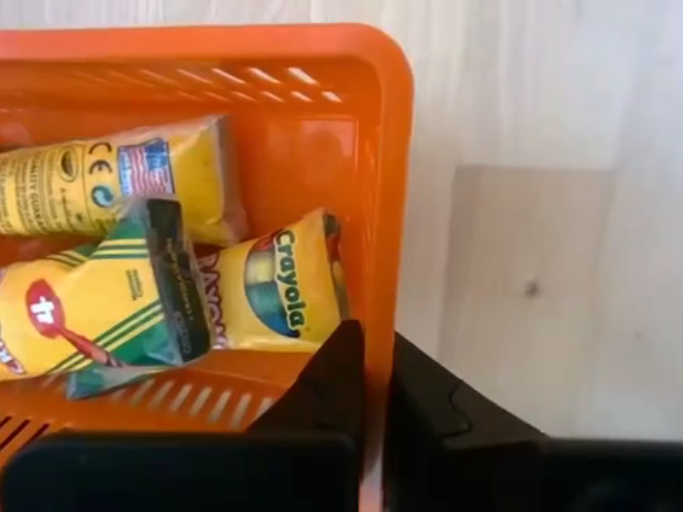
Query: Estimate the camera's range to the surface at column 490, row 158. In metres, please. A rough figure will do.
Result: 0.14 metres
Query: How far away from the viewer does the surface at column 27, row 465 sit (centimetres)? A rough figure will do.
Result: 3 centimetres
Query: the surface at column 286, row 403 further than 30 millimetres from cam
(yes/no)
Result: yes
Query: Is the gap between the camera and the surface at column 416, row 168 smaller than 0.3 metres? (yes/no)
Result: yes
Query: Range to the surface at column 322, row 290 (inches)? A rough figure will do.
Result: 5 inches
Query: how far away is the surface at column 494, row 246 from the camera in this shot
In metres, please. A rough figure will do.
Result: 0.15 metres
